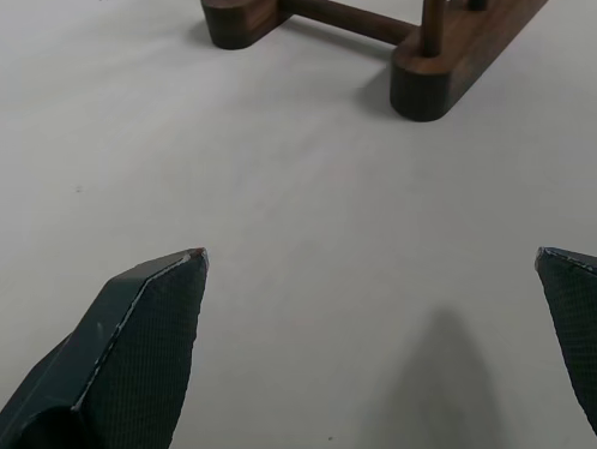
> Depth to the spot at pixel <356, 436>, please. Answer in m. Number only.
0.099
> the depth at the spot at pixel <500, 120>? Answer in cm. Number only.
15.4
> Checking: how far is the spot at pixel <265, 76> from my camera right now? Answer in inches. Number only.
7.3
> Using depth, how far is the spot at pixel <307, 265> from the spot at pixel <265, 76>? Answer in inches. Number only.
3.6
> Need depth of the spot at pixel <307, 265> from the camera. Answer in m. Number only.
0.127
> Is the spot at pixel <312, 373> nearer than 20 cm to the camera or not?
Yes
